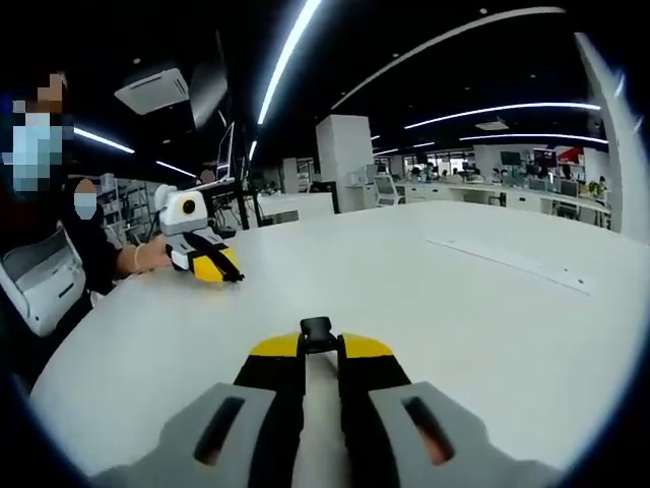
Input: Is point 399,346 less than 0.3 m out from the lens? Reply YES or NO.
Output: YES
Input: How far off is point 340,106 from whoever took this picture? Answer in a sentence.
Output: The depth of point 340,106 is 4.27 m.
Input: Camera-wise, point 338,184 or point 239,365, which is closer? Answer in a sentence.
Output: In the comparison between point 338,184 and point 239,365, the closer to the camera is point 239,365.
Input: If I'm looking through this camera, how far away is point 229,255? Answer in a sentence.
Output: The scene depth at point 229,255 is 0.27 m.
